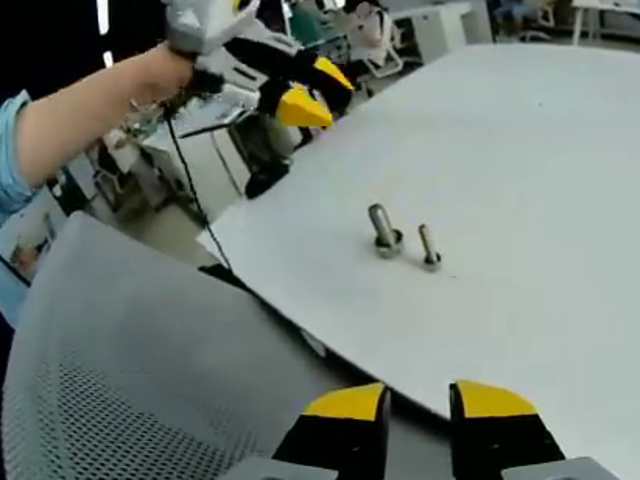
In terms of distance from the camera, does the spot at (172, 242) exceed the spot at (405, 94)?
yes
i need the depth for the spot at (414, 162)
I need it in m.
It's roughly 0.521 metres from the lens.
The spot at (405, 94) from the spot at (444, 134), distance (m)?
Somewhere around 0.320 metres.
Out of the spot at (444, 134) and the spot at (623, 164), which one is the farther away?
The more distant is the spot at (444, 134).
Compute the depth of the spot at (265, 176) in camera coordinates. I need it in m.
Approximately 0.695 metres.
